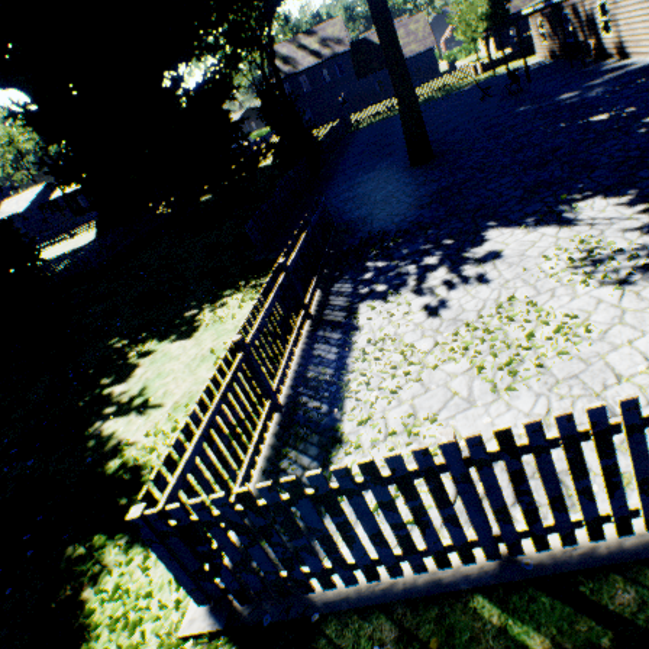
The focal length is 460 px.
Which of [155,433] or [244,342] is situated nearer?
[244,342]

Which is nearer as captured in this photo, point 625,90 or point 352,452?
point 352,452

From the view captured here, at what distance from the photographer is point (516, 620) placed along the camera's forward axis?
10.9ft

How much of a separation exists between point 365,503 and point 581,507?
1507mm

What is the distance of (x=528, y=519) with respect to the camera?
3.37 metres

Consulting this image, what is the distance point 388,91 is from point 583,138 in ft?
166

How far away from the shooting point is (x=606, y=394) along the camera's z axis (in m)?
4.45

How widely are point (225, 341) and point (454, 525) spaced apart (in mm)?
6920

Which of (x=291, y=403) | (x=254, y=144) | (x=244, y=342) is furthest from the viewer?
(x=254, y=144)

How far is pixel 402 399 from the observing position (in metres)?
5.75

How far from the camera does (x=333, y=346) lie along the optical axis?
7551 millimetres

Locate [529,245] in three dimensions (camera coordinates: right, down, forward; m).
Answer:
(3.56, -1.37, 7.65)

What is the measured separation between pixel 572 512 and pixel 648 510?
62 centimetres

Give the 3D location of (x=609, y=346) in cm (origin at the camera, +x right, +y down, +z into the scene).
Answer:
(316, 25, 494)

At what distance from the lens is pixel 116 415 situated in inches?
347

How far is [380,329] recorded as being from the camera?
7283 mm

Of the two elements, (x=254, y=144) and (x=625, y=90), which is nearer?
(x=625, y=90)

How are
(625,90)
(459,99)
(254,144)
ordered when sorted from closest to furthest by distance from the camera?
(625,90), (459,99), (254,144)

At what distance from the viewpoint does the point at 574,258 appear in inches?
264

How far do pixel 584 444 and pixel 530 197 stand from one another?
6.82 meters

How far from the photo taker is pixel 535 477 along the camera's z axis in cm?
409

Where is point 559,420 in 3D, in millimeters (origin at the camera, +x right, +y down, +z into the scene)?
(1492, 601, 2893)

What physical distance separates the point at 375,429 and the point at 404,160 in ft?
49.4
